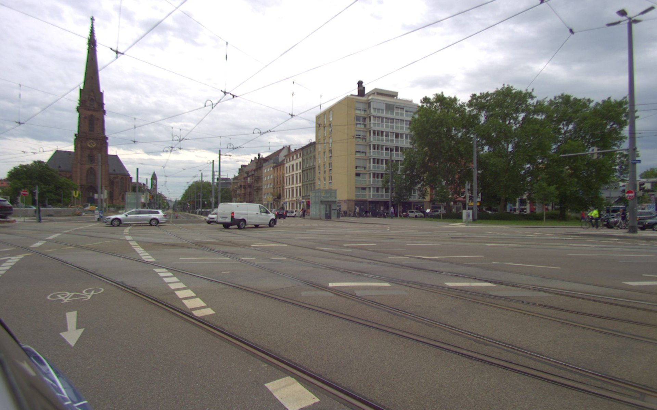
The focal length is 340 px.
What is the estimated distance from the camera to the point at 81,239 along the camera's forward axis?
16.5 metres

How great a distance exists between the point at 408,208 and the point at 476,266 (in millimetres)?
64390

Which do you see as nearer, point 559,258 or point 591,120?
point 559,258

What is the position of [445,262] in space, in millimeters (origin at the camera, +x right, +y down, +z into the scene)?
(3418, 1610, 9597)

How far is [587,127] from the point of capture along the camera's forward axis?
155 ft

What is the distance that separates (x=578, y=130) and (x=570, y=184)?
9.37 meters

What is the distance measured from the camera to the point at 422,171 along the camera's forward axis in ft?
218

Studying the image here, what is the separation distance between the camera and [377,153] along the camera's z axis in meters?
66.3

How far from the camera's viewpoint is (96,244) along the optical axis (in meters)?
14.0

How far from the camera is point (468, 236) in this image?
1922cm

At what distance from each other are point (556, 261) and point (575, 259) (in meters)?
0.86

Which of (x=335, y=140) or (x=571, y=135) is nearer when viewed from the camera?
(x=571, y=135)

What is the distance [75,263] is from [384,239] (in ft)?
40.9

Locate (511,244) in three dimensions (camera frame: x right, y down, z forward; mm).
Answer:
(8069, 1706, 14616)

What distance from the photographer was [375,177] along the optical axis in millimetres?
66111

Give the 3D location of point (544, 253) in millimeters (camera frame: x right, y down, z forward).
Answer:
(7031, 1542, 10852)

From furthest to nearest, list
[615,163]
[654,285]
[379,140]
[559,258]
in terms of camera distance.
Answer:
[379,140]
[615,163]
[559,258]
[654,285]

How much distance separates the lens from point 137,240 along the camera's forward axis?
15877 millimetres

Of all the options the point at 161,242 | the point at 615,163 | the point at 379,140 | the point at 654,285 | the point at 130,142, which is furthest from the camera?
the point at 379,140

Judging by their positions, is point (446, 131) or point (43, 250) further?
point (446, 131)

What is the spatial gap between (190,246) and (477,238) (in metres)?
13.9

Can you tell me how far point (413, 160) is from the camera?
2219 inches

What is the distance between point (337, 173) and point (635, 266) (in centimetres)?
6053
